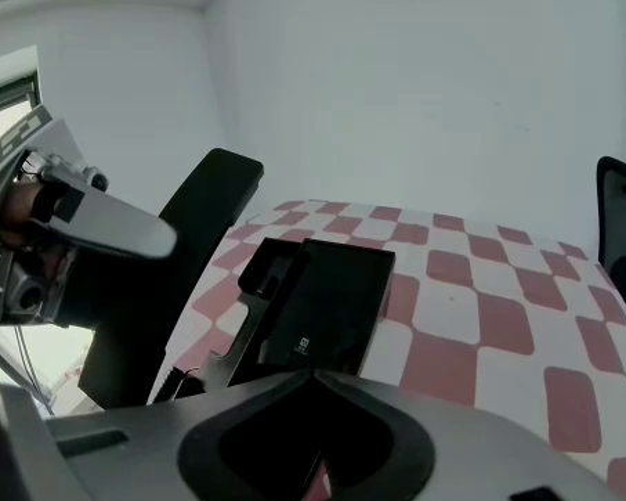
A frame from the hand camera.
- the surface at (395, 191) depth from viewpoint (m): 0.970
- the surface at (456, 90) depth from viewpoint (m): 0.629
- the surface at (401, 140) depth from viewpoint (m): 0.845
